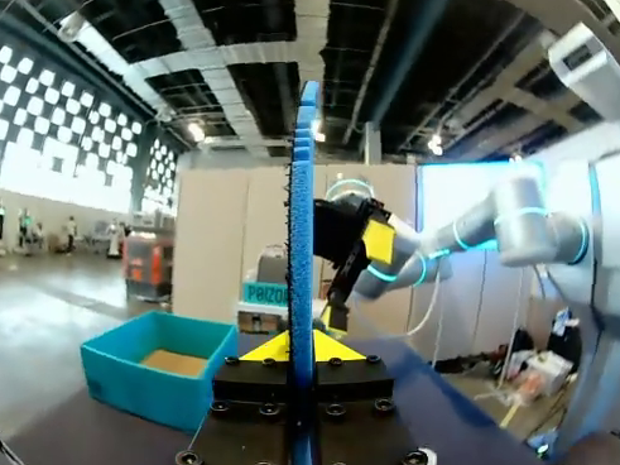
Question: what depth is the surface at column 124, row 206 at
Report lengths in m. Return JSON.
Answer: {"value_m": 6.65}

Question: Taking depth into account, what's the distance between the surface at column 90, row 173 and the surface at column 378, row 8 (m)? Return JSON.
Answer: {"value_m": 7.64}

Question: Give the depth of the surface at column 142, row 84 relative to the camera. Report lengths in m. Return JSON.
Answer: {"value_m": 5.19}

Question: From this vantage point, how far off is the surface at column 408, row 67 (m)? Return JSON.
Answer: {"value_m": 4.52}

